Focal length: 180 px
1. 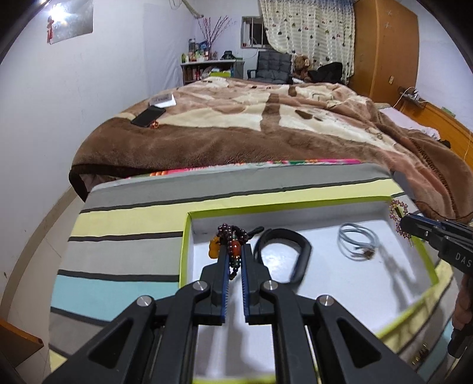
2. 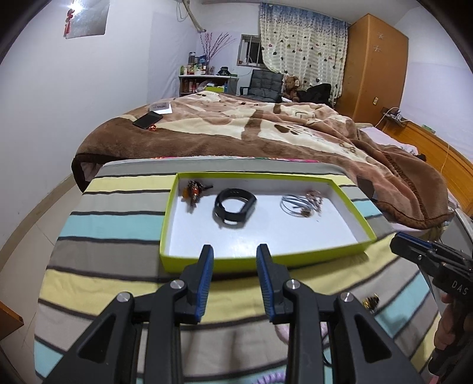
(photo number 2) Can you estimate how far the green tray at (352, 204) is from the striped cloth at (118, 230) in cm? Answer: 35.5 cm
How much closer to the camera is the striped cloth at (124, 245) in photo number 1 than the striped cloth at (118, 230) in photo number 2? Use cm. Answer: 2.8 cm
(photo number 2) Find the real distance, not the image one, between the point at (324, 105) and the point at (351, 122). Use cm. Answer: 26.9 cm
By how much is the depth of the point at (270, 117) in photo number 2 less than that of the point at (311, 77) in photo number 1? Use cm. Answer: 66.7 cm
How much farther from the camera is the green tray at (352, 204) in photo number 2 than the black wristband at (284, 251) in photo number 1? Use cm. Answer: 8.1 cm
